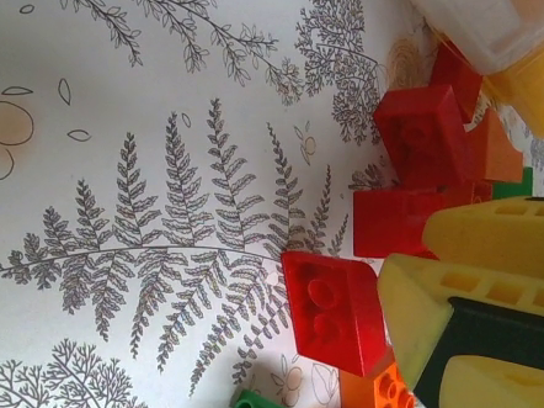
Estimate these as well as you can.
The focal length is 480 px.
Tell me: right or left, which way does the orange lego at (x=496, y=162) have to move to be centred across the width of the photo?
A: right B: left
B

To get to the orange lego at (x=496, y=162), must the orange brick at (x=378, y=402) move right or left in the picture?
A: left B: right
B

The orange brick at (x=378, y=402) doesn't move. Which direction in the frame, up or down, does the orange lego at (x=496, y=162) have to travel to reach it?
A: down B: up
A

